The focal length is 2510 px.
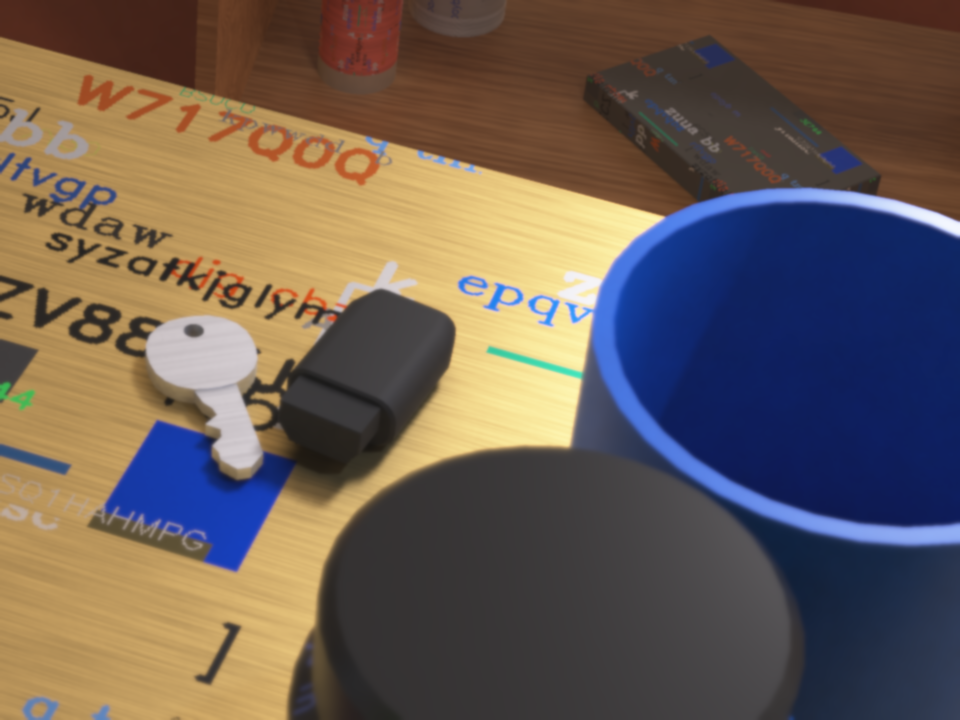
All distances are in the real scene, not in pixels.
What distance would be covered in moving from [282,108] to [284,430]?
3.887 feet

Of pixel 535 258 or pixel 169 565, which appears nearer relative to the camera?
pixel 169 565

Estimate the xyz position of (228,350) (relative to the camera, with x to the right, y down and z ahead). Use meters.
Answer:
(-0.048, -0.002, 0.480)

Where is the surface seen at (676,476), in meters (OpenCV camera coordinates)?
(0.026, 0.015, 0.332)

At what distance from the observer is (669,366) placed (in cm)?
39.1

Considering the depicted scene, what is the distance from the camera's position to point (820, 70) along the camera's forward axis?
1730 millimetres

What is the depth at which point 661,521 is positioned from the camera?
0.977ft

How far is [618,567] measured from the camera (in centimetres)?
29.1

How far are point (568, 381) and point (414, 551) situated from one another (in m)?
0.20

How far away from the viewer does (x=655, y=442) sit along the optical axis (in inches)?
13.14

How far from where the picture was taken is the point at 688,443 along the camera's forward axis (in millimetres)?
407

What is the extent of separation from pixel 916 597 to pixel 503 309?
7.28 inches

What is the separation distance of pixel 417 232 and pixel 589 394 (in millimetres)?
174

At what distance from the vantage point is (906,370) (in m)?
0.39

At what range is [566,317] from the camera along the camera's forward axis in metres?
0.50

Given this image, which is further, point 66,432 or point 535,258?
point 535,258

